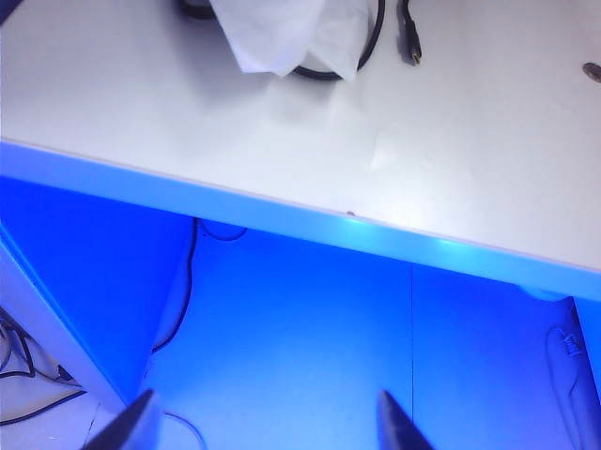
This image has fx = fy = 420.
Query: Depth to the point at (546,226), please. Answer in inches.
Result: About 8.0 in.
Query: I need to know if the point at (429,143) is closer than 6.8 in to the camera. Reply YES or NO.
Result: NO.
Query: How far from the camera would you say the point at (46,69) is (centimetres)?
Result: About 18.6 cm.
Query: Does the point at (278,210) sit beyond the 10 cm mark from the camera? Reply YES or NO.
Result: YES.
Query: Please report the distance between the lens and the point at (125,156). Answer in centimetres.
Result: About 17.2 cm.
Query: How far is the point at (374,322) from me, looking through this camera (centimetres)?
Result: About 91.1 cm.
